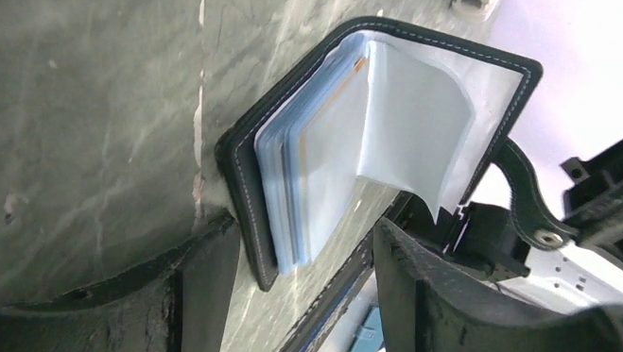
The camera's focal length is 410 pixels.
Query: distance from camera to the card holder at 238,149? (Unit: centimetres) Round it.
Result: 13 centimetres
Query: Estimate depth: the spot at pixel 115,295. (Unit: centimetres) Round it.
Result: 8 centimetres
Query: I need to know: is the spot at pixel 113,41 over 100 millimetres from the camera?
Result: No
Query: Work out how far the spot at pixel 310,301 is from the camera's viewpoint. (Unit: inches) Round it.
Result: 13 inches
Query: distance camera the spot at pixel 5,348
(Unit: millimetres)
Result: 45 millimetres
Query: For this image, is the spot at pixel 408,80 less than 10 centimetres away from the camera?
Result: No
